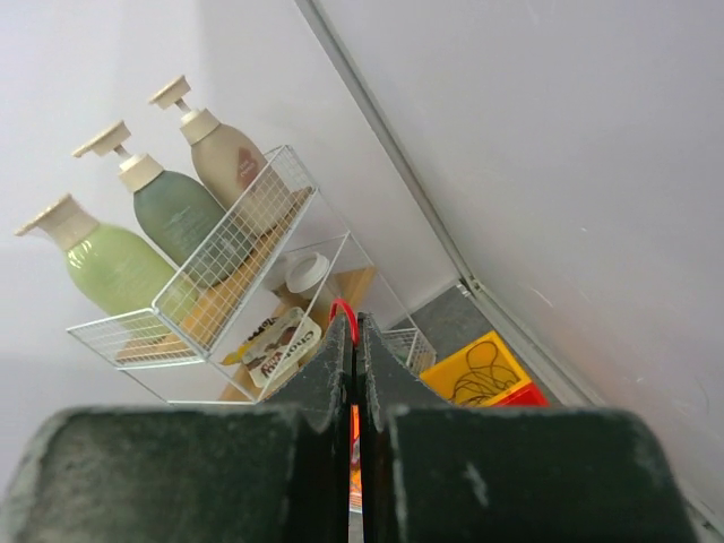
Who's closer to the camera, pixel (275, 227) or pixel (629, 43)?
Pixel (629, 43) is nearer the lens.
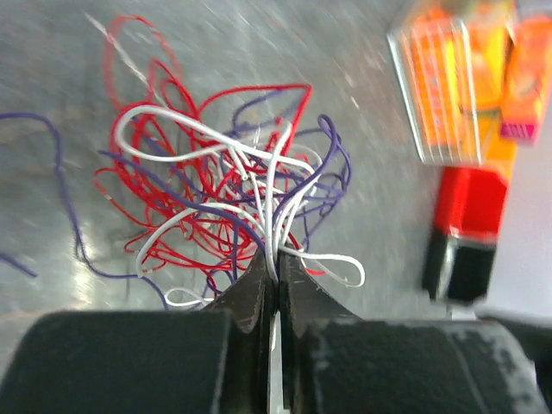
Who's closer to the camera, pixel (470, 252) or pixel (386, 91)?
Pixel (386, 91) is nearer the lens.
